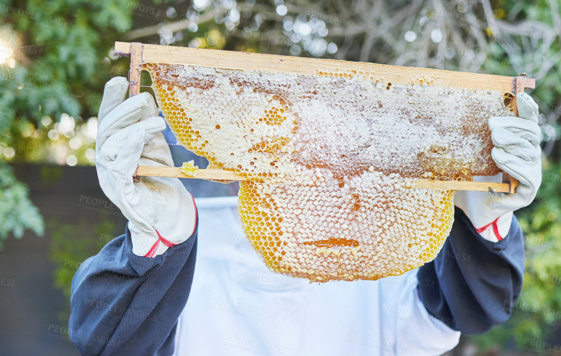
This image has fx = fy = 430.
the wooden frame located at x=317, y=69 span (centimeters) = 45.6
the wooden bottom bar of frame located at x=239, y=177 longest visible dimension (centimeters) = 44.3
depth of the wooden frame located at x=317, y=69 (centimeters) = 49.6
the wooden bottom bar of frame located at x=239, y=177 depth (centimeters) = 48.5
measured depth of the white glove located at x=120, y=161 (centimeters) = 44.8
